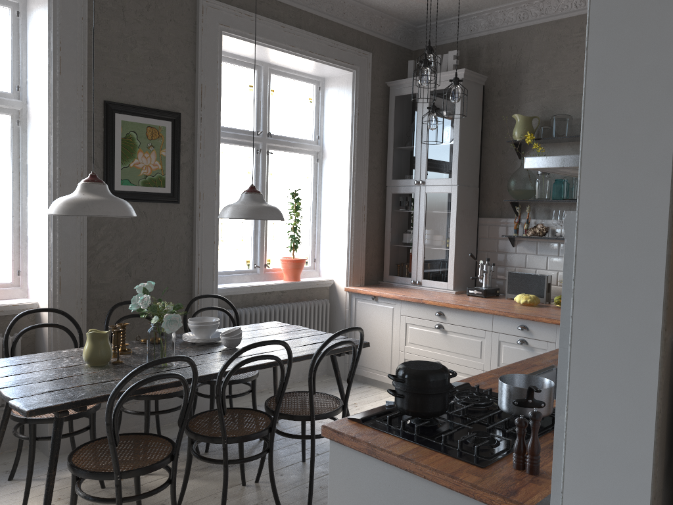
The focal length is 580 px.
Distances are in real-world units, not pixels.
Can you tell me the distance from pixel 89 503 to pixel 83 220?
161cm

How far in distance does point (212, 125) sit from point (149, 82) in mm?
512

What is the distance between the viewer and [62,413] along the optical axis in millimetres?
2281

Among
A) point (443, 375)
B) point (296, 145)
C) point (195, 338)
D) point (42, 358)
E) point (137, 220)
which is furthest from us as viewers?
point (296, 145)

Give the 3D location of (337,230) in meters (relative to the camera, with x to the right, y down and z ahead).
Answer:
(-0.22, -0.20, 5.34)

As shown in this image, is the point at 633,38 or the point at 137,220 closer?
the point at 633,38

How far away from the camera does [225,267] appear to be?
8.99m

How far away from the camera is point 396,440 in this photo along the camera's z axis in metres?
1.66

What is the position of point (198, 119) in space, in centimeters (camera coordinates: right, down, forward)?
(-114, -93, 405)

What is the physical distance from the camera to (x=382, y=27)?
5.38 metres

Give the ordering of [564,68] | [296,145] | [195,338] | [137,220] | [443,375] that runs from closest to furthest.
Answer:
[443,375] < [195,338] < [137,220] < [564,68] < [296,145]

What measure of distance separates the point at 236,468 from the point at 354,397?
61.3 inches

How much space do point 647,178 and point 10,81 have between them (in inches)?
149

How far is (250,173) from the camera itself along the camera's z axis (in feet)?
30.2

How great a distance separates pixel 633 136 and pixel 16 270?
3743 millimetres

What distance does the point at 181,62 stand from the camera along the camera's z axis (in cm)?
397

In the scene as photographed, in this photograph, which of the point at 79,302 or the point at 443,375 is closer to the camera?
the point at 443,375

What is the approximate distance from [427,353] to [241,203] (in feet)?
7.03

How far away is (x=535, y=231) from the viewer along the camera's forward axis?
4734 millimetres

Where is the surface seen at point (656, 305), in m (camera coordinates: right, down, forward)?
(0.54, 0.10, 1.07)

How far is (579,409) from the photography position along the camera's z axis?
1.18 meters

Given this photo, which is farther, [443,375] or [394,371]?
[394,371]

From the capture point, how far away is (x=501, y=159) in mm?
5124
